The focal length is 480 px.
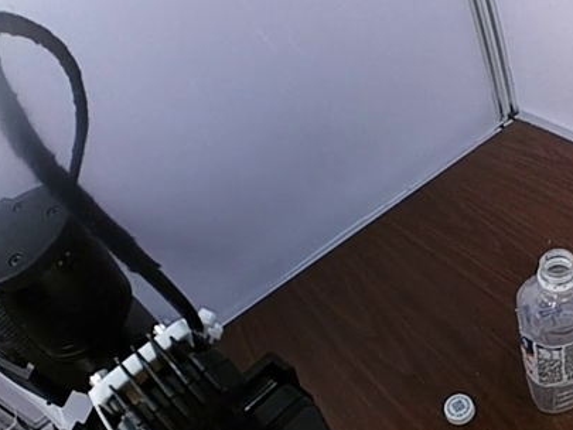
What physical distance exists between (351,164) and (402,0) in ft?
0.860

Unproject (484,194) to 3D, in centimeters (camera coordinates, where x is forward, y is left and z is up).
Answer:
(64.8, -28.3, 3.1)

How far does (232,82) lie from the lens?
605 mm

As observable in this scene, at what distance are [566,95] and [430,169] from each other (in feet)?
0.857

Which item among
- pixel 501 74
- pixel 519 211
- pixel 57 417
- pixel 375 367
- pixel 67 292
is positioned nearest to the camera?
pixel 67 292

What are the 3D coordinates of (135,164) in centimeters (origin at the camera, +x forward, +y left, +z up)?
(59.5, 19.4, 6.4)

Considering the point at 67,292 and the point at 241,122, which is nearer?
the point at 67,292

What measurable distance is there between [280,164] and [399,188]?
0.223m

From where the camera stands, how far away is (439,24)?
687 millimetres

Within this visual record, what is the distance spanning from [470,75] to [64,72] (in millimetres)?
624

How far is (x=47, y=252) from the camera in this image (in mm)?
167

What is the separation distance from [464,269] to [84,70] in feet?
1.717

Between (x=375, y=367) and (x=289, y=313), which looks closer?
(x=375, y=367)

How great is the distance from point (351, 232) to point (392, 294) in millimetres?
163

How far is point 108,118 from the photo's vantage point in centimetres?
55.8

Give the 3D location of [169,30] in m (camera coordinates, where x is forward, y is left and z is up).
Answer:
(0.544, 0.146, 0.222)

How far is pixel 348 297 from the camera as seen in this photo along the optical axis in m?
0.620

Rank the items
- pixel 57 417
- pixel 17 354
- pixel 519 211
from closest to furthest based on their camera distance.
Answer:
pixel 17 354 < pixel 57 417 < pixel 519 211

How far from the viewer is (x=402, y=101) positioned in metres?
0.718

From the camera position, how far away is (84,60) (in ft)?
1.699

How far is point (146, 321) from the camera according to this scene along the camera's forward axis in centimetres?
22.2

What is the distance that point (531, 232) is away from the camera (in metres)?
0.559

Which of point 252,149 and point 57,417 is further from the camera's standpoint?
point 252,149
